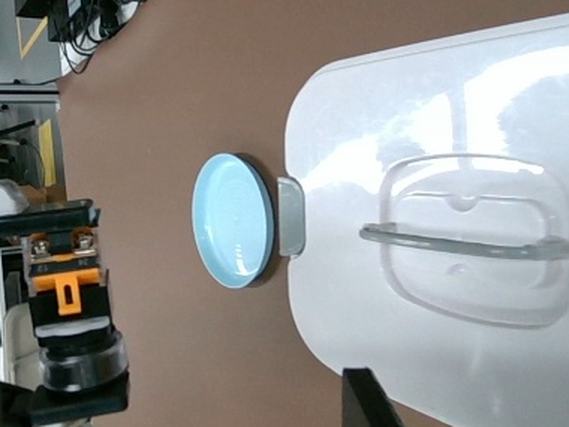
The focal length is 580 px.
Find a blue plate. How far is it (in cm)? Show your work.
Pixel: (231, 200)
Edge pixels: (232, 156), (232, 288)
Apparent size = 288 − 156 = 132 px
Physical size ≈ 18.1 cm
Distance from the camera = focal length × physical size ÷ apparent size = 580 × 18.1 ÷ 132 = 79.5 cm
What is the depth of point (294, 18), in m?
0.682
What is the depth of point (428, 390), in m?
0.370
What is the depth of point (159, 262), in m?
1.013
